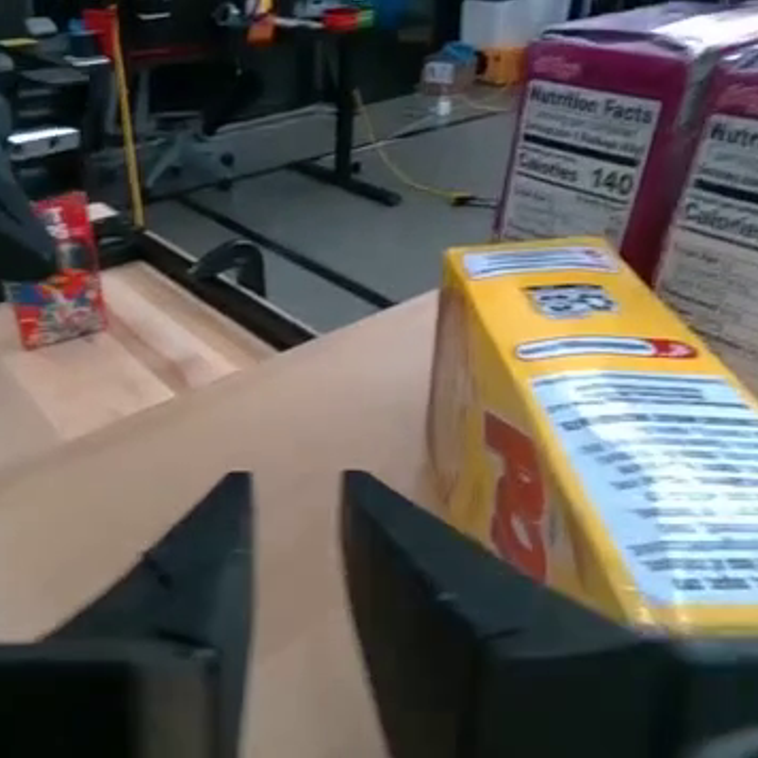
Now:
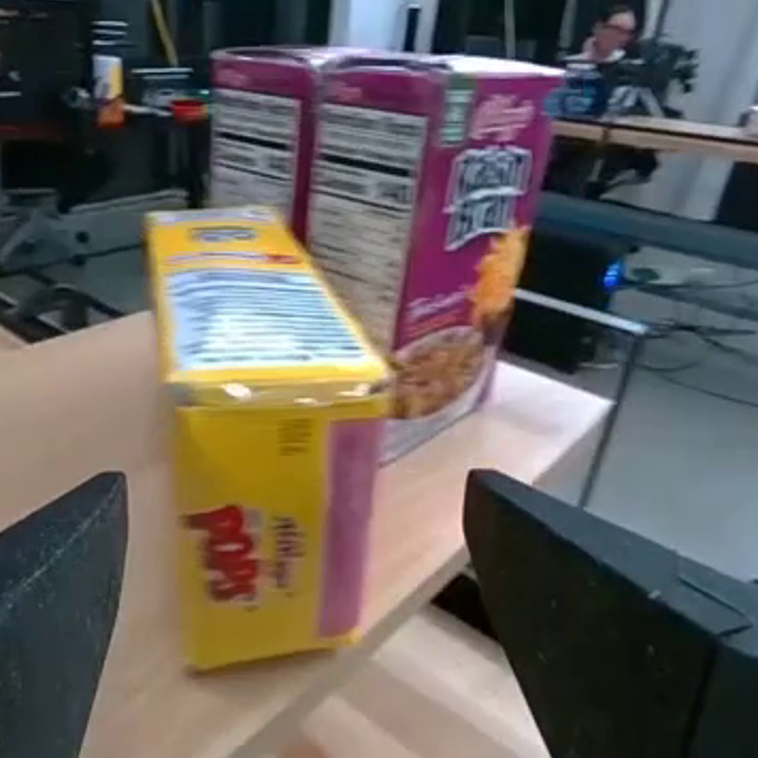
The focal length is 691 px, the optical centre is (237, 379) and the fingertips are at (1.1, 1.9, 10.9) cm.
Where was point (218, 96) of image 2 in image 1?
[534, 91]
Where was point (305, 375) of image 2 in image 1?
out of view
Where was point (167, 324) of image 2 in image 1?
[573, 486]
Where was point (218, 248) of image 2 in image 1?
[579, 329]
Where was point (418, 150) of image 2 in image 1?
out of view
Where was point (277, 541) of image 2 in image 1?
out of view
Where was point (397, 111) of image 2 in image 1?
out of view
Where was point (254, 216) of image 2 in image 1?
[592, 260]
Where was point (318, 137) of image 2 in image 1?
[695, 156]
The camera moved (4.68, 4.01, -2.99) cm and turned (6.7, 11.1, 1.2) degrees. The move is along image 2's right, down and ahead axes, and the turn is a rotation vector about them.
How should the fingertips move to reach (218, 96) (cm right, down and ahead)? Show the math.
In image 1: (534, 91)
Lens distortion: small
Without the rotation = (534, 91) rotated by (-6.7, -11.1, -1.2) degrees = (373, 191)
Disparity in x = 373 - 218 = 155 px
Pixels from centre = 373 - 237 = 136 px
Depth = (focal length * move right - pixels from centre * move ahead) / disparity = (691 * 4.68 - 136 * (-2.99)) / 155 = (3233.88 - (-406.64)) / 155 = 3640.52 / 155 = 23.5 cm
Right of the camera = (x - centre x) * depth / focal length = (218 - 237) * 23.5 / 691 = -0.6 cm
Down from the camera = (y - centre y) * depth / focal length = (96 - 379) * 23.5 / 691 = -9.6 cm
Offset = (right, down, depth) - fingertips = (-0.6, -9.6, 23.5) - (1.1, 1.9, 10.9) = (-1.7, -11.5, 12.6) cm
Would closing now pinch that exact spot? no
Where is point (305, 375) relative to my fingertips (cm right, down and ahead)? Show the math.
In image 1: out of view, so can't triangulate
Depth by eye: about 12.3 cm
Right of the camera = (x - centre x) * depth / focal length = (305 - 237) * 12.3 / 691 = 1.2 cm
Down from the camera = (y - centre y) * depth / focal length = (375 - 379) * 12.3 / 691 = -0.1 cm
Offset = (right, down, depth) - fingertips = (1.2, -0.1, 12.3) - (1.1, 1.9, 10.9) = (0.1, -2.0, 1.4) cm
Would closing now pinch that exact spot? no
